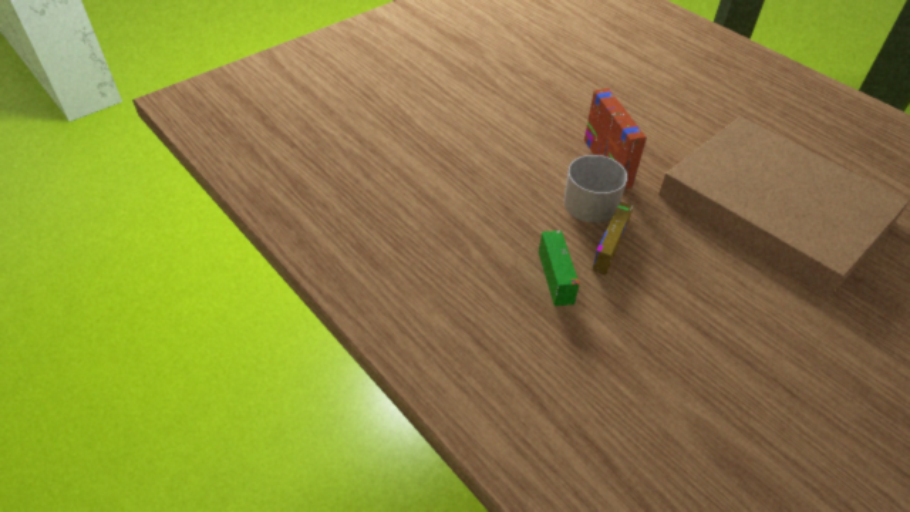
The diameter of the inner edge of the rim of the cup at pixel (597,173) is 6 centimetres.
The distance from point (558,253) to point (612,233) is 7 centimetres.
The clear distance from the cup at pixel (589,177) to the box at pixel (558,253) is 6 centimetres.
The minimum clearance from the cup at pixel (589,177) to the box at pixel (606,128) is 1 centimetre.
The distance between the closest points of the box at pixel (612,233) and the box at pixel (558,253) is 3 centimetres.
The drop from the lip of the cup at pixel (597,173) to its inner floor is 4 centimetres.
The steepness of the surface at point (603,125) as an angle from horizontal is 90°.
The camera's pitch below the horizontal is 48°.
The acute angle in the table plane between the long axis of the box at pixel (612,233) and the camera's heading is 25°.
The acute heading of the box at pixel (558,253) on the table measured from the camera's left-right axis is 82°.
